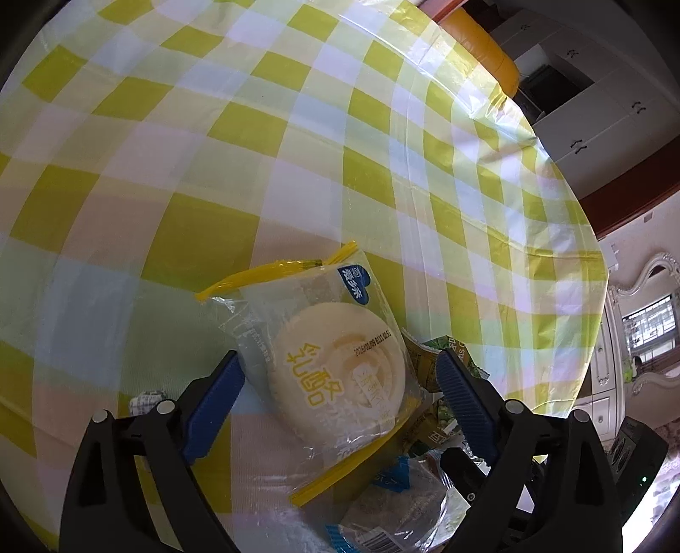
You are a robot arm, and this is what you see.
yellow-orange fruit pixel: no yellow-orange fruit in this image
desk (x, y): (x=298, y=128)
